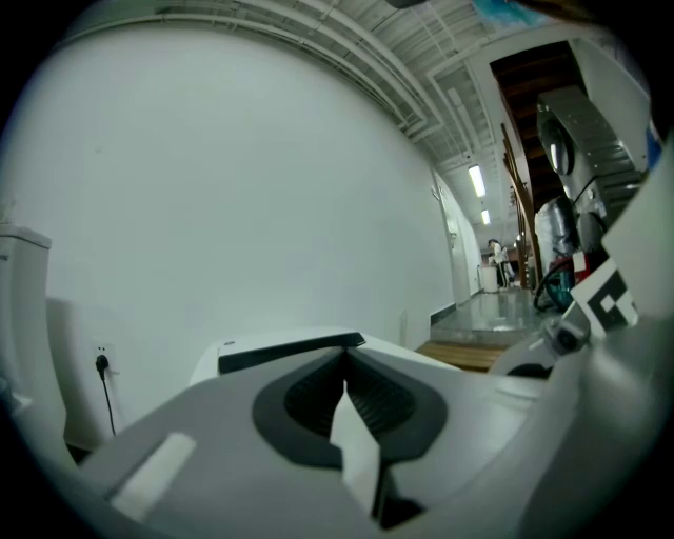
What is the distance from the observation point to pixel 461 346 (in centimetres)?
90.2

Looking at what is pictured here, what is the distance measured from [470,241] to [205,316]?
15.112 ft

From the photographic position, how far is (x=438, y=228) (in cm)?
164.3

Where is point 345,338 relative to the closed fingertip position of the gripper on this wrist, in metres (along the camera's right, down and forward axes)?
(0.003, 0.103, 0.230)

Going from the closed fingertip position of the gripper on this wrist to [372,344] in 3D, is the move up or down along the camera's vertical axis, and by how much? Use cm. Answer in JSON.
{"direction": "down", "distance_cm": 12.6}

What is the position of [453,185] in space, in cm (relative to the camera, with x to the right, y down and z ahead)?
(254.2, -189.1, 292.2)

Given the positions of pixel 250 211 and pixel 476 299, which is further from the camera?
pixel 476 299

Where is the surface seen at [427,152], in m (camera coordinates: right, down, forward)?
(1.443, -1.970, 2.124)

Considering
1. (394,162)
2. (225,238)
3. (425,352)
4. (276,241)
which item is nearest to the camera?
(225,238)

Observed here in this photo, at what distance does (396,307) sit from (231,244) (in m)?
0.83

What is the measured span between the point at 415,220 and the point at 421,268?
40.4cm

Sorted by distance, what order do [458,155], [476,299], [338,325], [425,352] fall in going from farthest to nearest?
[476,299] > [458,155] > [425,352] > [338,325]

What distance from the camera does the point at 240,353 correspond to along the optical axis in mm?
215

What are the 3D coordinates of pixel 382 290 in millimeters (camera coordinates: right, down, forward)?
(215, 108, 800)

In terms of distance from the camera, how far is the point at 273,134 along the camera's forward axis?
0.52 metres

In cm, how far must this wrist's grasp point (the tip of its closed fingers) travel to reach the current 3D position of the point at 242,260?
42.9

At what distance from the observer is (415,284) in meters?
1.04

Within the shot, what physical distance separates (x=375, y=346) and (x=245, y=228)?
0.48 meters

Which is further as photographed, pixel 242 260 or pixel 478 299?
pixel 478 299

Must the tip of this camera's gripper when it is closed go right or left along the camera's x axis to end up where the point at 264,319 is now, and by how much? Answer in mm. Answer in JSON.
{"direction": "left", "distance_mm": 232}

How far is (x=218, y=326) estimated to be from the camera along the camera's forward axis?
34.9 centimetres

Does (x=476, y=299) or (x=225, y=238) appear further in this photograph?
(x=476, y=299)

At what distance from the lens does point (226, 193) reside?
1.316 ft

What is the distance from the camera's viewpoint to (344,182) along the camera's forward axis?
0.74m

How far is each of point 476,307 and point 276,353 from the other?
7.843ft

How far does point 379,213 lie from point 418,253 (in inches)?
19.63

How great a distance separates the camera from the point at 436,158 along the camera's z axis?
2.23m
